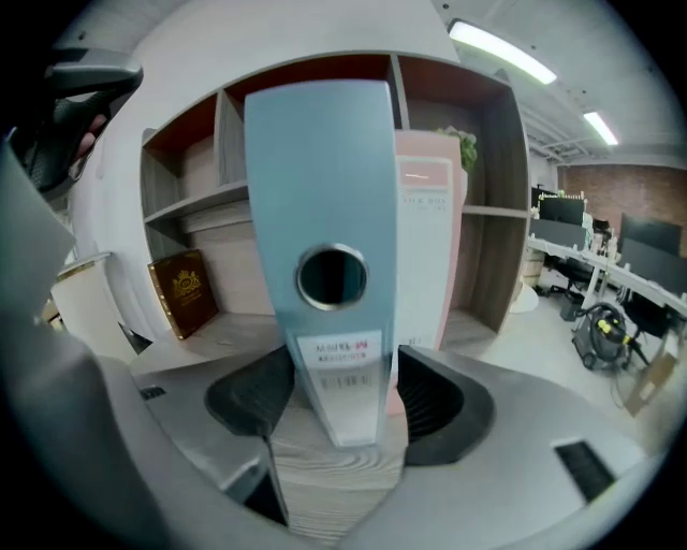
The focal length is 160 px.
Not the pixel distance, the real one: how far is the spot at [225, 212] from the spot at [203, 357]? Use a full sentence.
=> The distance from the spot at [225, 212] to the spot at [203, 357] is 0.369 m.
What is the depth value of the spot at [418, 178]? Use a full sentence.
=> The estimated depth of the spot at [418, 178] from the camera is 0.090 m.
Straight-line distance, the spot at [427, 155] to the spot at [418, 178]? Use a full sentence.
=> Measured point to point, the spot at [427, 155] and the spot at [418, 178] are 0.018 m apart.
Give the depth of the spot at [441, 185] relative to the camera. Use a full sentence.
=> The spot at [441, 185] is at a depth of 0.091 m.
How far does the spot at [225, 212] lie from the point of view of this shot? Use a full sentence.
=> The spot at [225, 212] is at a depth of 0.353 m.
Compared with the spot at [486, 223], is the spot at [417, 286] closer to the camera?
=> yep
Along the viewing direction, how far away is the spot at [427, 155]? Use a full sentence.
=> The spot at [427, 155] is at a depth of 0.085 m.
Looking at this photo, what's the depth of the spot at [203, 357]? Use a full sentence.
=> In camera coordinates, the spot at [203, 357] has a depth of 0.289 m.
